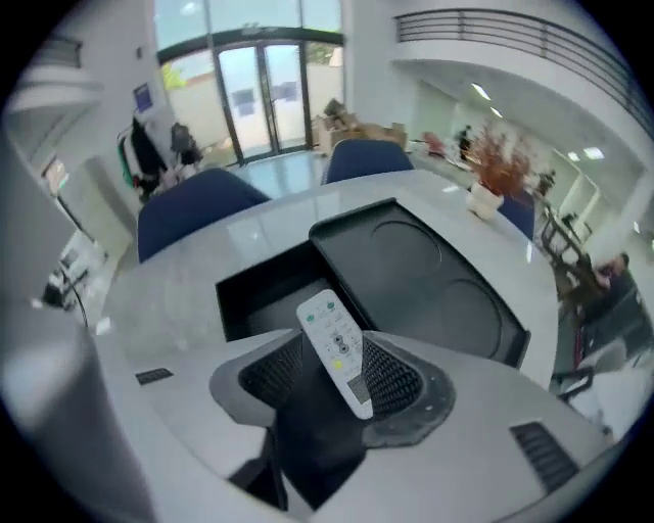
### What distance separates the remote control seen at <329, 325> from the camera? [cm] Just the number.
15.2

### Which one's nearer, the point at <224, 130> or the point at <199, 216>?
point at <199, 216>

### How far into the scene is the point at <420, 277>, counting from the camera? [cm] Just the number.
14.8

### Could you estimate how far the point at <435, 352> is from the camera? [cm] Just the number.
6.3

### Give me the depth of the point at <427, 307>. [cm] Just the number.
12.7

